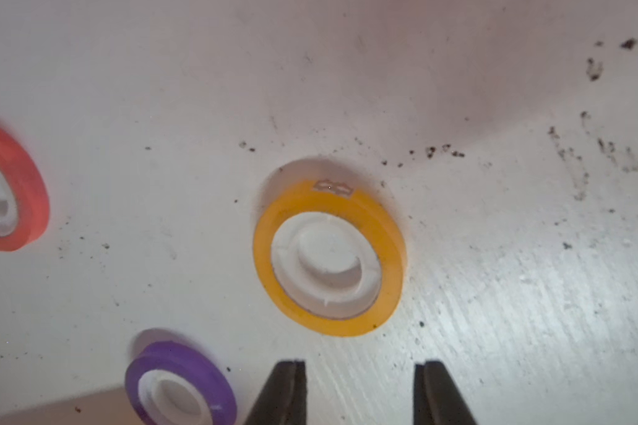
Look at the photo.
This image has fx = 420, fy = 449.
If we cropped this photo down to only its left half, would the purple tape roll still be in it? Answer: yes
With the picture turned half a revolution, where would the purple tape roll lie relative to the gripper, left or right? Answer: right
